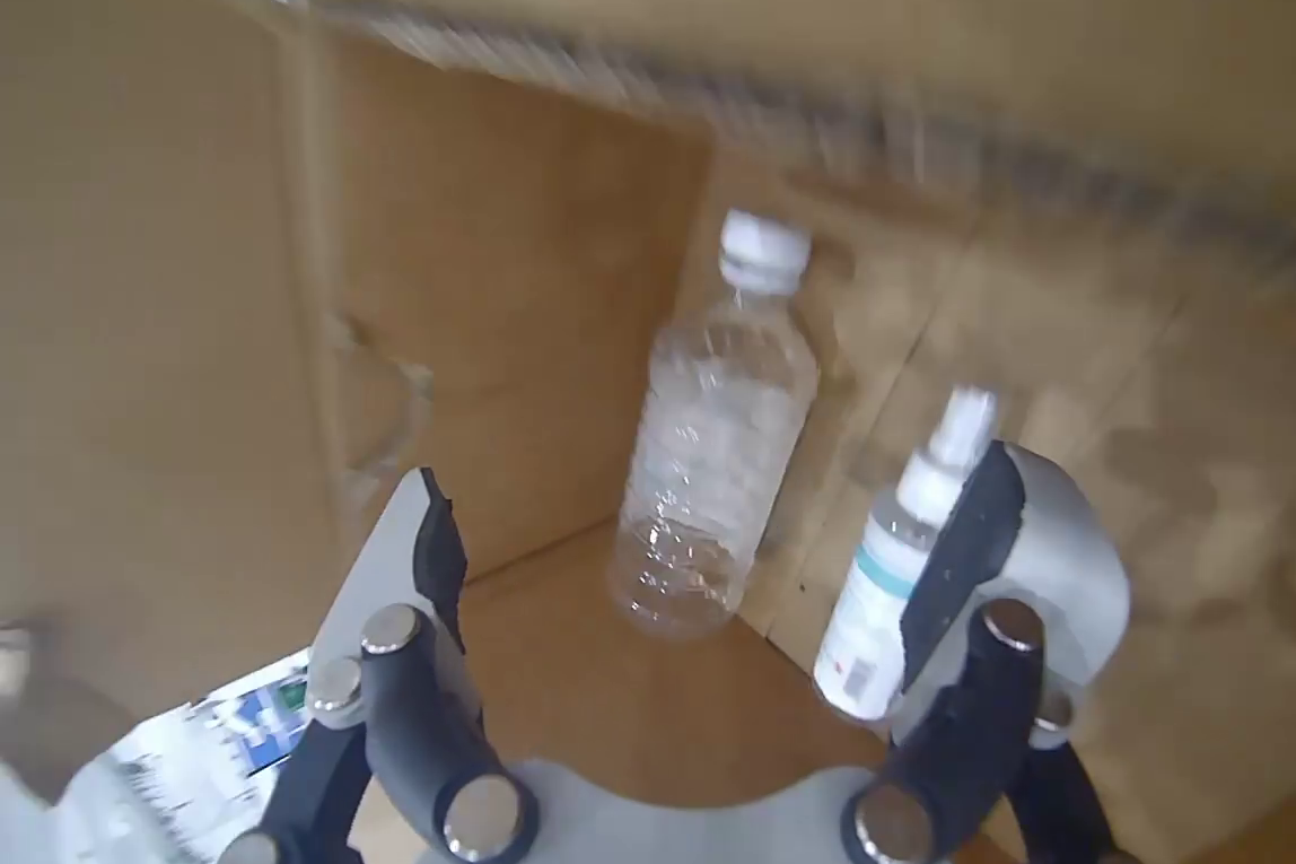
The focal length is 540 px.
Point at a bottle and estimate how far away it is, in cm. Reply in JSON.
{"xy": [735, 374], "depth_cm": 20.2}
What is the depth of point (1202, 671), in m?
0.15
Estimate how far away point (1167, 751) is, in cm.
16.5
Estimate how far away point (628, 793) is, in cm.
20.8
